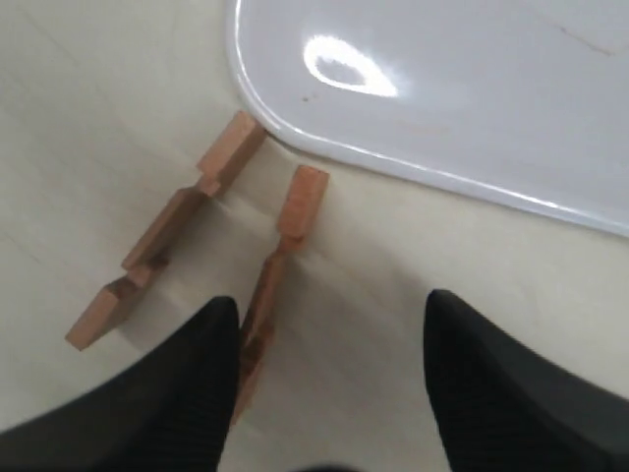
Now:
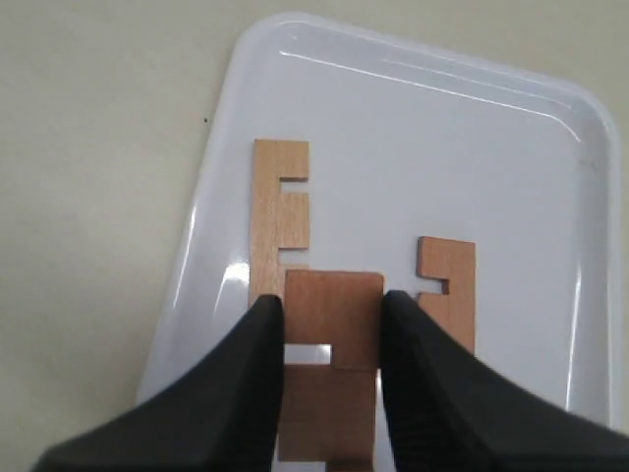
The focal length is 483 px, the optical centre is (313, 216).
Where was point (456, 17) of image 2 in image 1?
out of view
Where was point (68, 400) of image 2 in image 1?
out of view
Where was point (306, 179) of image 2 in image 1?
out of view
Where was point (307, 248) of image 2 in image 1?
out of view
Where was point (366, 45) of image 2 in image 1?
out of view
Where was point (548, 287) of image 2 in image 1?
out of view
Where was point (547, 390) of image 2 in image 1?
out of view
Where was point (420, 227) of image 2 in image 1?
out of view
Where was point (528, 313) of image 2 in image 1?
out of view
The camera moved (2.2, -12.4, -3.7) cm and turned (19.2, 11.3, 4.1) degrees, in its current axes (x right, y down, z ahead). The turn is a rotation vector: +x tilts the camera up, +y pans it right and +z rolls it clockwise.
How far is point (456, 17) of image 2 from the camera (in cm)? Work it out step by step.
In image 1: out of view, so can't triangulate
Depth by eye ≈ 27.7 cm
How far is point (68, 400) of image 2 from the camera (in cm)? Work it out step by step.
In image 1: out of view, so can't triangulate
Depth by eye ≈ 19.1 cm
